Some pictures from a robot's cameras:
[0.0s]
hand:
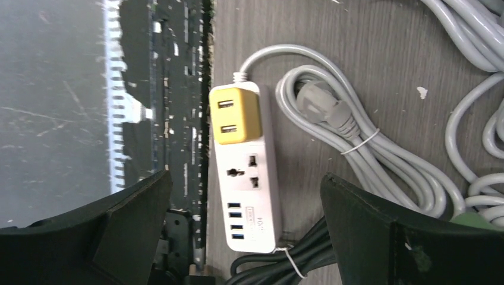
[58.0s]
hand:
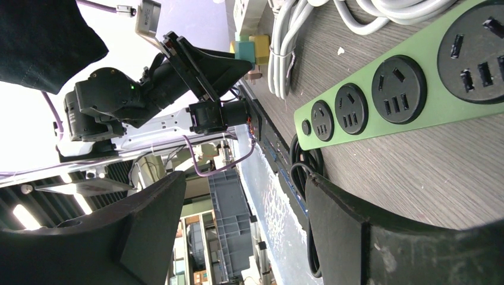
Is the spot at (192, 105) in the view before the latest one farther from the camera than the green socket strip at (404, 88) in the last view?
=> yes
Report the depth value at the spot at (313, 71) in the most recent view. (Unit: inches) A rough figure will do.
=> ~11 inches
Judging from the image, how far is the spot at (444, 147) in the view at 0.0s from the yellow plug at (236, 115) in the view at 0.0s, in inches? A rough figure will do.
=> ~7 inches
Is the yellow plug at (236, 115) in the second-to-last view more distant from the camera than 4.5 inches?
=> yes
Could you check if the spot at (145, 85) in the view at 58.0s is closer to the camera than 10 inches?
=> no
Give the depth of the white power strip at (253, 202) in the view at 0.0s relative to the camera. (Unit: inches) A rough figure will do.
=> ~9 inches
